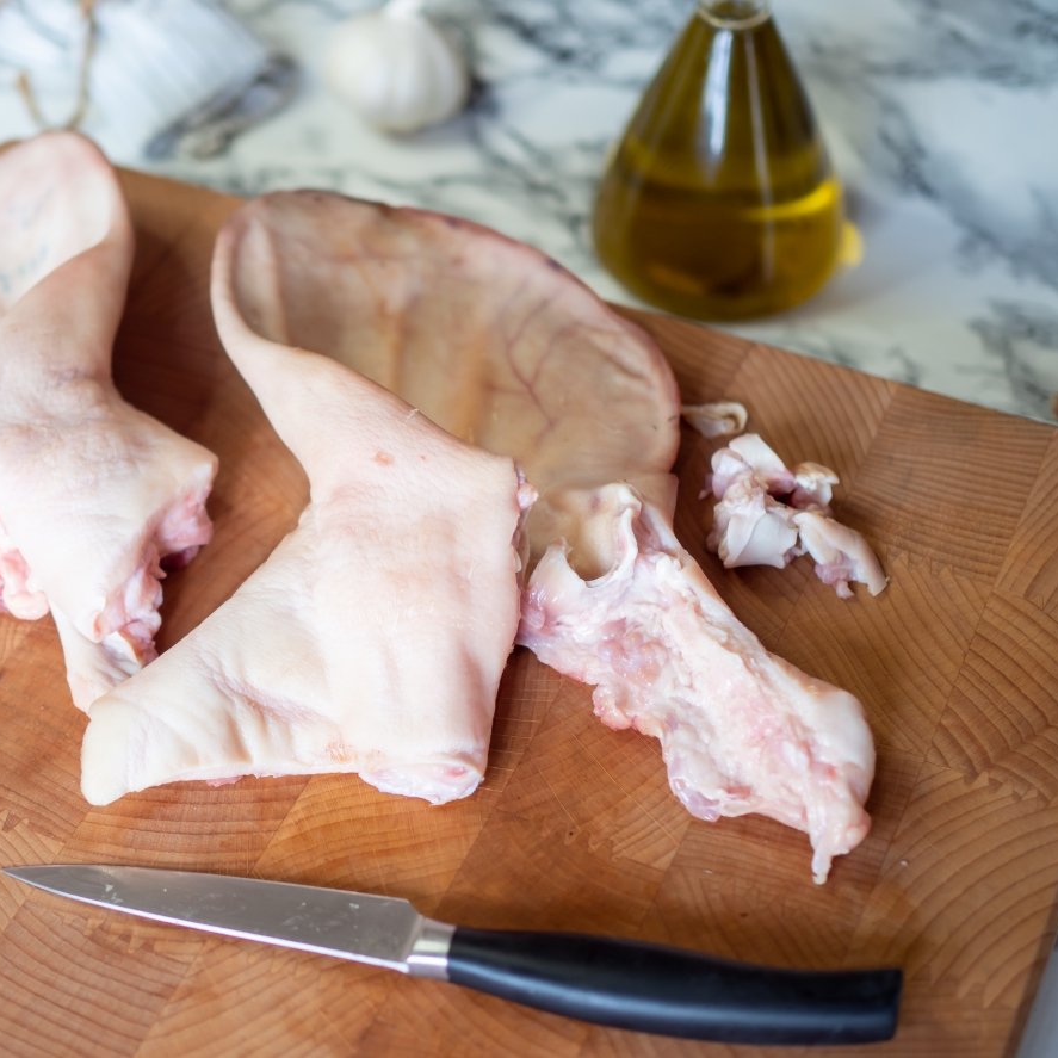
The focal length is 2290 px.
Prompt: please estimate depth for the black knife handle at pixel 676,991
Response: It's 0.533 m away.

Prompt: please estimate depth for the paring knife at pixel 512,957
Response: It's 0.542 m away.

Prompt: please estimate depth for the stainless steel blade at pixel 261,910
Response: It's 0.569 m away.

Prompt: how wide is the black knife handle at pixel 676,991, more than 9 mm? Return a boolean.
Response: true

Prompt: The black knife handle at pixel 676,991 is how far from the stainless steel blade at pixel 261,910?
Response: Around 0.105 m.

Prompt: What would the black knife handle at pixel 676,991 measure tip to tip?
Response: Around 0.105 m, longest side.

